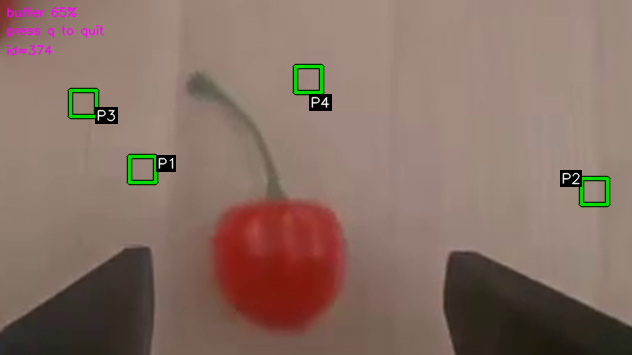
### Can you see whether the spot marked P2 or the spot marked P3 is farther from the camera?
Looks like the spot marked P2.

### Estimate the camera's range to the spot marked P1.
The depth is 0.136 m.

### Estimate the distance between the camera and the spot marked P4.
Its depth is about 0.146 m.

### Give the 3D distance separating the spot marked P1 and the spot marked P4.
0.041 m or so.

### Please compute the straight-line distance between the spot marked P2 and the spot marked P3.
Best guess: 0.115 m.

